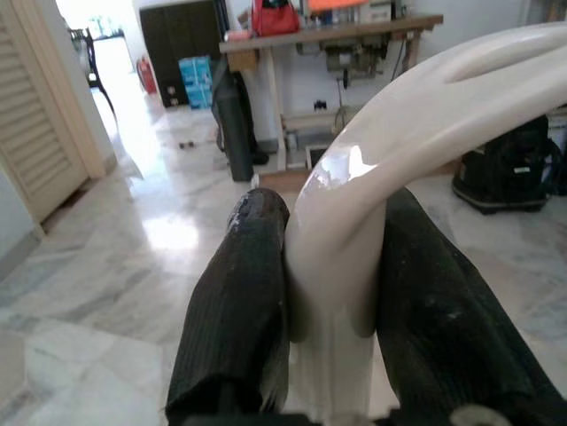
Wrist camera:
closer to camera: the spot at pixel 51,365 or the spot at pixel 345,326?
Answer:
The spot at pixel 345,326.
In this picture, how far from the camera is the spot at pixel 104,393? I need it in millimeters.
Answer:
920 millimetres.
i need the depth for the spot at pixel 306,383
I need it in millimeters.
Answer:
85 millimetres.
